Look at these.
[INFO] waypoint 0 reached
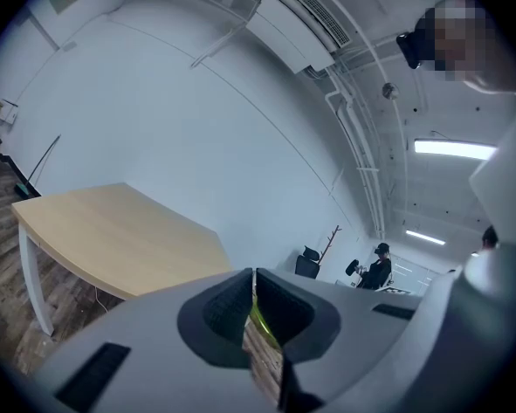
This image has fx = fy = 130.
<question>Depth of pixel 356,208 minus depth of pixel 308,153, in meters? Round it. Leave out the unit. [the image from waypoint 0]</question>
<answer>1.1</answer>
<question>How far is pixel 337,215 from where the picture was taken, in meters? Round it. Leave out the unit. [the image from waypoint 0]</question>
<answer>2.4</answer>
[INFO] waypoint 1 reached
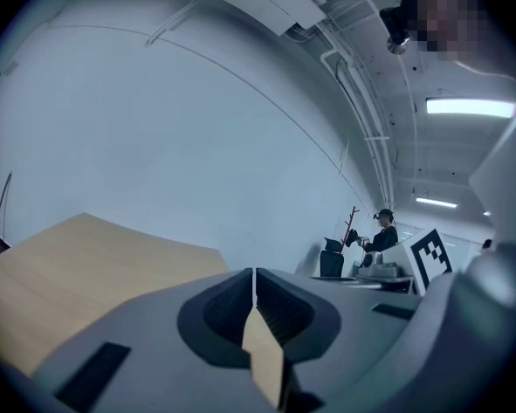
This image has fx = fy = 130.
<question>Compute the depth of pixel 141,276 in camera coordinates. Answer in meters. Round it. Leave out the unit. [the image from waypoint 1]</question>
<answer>0.4</answer>
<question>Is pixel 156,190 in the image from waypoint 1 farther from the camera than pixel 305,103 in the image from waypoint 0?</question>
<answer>no</answer>
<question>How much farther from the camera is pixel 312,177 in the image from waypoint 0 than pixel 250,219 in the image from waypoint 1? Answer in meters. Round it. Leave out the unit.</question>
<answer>0.7</answer>
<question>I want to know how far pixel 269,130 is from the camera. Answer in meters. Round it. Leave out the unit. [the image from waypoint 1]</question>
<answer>1.0</answer>
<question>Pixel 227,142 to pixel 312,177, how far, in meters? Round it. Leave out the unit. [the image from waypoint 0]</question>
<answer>1.3</answer>
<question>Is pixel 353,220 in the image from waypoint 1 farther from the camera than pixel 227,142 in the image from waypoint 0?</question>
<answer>yes</answer>
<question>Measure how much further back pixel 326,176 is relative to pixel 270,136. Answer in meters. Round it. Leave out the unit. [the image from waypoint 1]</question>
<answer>0.5</answer>
